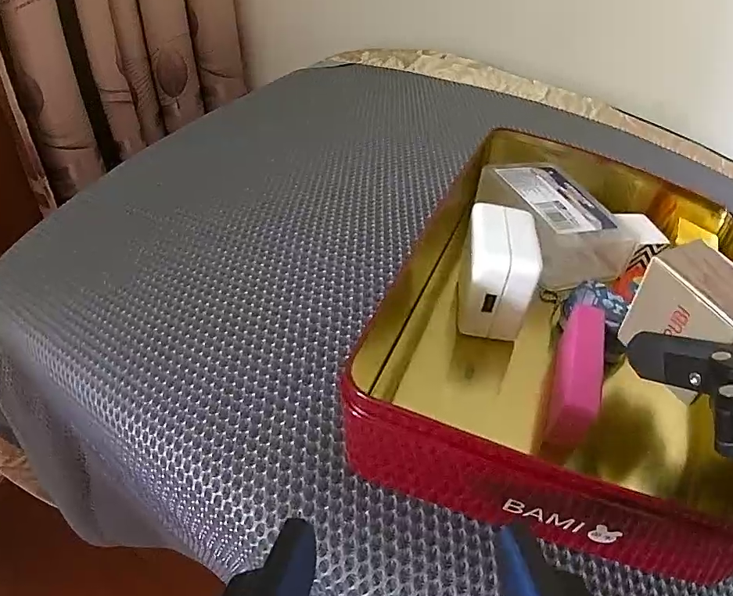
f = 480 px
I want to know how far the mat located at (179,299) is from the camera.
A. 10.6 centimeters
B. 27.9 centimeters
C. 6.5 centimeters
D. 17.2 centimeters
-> B.
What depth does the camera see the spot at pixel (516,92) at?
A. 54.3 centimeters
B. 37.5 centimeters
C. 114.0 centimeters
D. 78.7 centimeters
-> A.
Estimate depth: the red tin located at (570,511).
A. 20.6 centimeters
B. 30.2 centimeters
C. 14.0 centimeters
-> C.
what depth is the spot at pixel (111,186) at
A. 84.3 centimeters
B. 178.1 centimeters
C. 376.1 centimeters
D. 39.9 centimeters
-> D.
